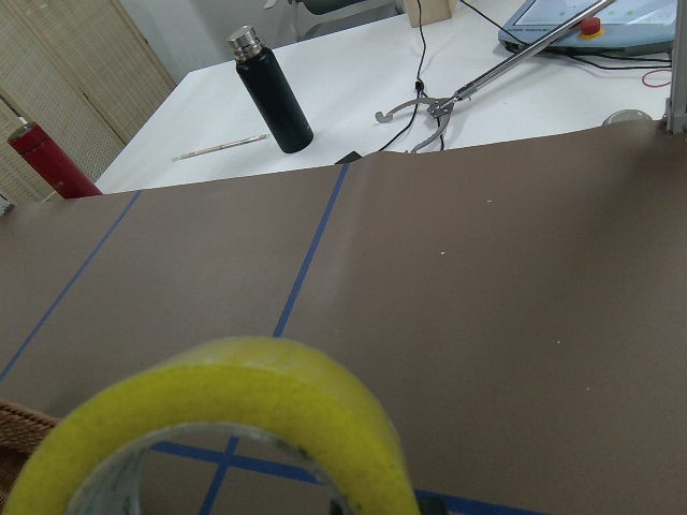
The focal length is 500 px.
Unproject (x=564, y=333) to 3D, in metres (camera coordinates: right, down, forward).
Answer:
(0.177, 0.062, 0.397)

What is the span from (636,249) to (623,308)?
0.063 m

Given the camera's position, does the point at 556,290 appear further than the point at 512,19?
No

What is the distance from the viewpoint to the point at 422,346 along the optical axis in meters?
0.440

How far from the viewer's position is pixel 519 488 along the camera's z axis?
1.105 feet

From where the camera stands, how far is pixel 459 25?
40.89 inches

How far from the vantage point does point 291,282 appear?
558 mm

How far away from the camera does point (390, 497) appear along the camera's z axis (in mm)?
108

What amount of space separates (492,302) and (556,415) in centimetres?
11.5

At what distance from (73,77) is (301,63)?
0.968 meters

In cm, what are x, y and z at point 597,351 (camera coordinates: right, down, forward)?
(19.4, 7.3, 37.8)

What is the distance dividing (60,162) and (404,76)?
2.295 ft

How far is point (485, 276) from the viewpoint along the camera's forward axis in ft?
1.520

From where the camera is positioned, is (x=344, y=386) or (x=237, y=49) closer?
(x=344, y=386)

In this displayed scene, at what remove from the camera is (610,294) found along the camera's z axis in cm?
40.5

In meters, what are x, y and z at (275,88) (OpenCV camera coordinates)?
(-0.121, -0.295, 0.873)

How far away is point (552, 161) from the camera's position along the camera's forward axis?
0.529 metres

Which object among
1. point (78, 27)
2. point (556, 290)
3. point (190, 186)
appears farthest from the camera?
point (78, 27)

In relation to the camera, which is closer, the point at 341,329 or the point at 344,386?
the point at 344,386

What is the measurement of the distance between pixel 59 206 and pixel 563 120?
89.6 centimetres

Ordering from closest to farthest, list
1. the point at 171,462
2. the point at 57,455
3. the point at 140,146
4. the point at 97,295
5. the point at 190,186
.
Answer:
the point at 57,455 → the point at 171,462 → the point at 97,295 → the point at 190,186 → the point at 140,146

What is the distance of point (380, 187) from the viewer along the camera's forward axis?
2.001 feet

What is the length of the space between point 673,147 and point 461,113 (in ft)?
1.301
